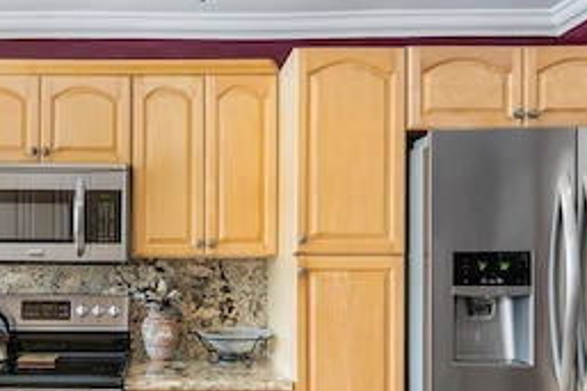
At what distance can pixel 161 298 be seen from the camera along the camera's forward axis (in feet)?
9.15

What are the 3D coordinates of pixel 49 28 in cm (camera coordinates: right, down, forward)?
(-121, -82, 299)

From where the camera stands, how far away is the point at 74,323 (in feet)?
8.95

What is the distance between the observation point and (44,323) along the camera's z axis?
269 centimetres

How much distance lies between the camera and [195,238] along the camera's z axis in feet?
8.87

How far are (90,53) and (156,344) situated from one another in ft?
4.85

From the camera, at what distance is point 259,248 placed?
9.04ft

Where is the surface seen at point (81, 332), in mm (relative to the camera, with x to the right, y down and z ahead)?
(-996, 638, 2729)

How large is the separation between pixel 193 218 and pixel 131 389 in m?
0.81

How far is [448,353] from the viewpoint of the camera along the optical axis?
234 cm

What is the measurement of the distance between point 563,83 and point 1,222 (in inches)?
89.9

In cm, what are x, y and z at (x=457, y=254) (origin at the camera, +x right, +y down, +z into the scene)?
(55, 23, 240)

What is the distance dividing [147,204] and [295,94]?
77cm

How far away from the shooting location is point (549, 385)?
2330mm

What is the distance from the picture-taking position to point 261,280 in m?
3.03

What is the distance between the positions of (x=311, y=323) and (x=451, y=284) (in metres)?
0.51

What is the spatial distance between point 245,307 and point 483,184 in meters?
1.19

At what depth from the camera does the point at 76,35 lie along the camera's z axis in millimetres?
3041
